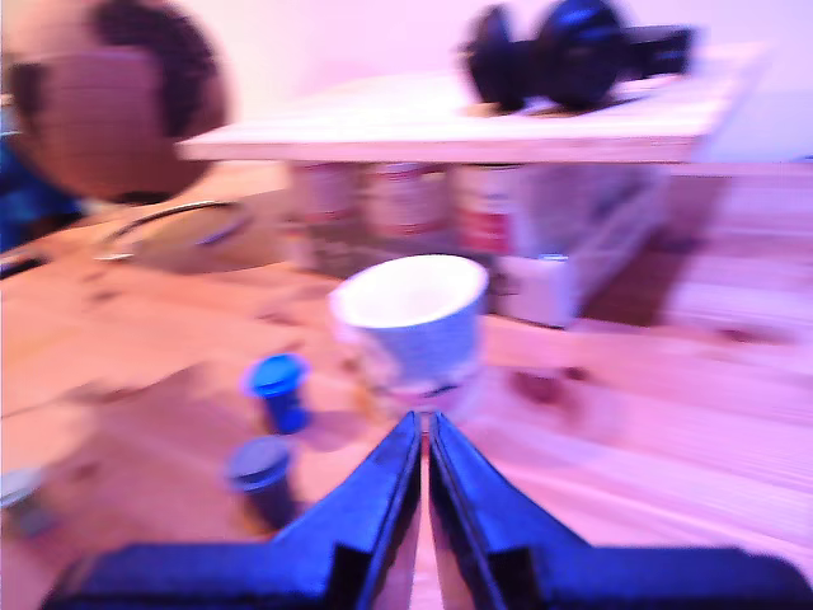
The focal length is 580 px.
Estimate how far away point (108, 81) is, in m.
0.62
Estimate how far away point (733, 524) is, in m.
0.28
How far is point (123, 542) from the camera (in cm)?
32.7
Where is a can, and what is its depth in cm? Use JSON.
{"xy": [408, 206], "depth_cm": 50.4}
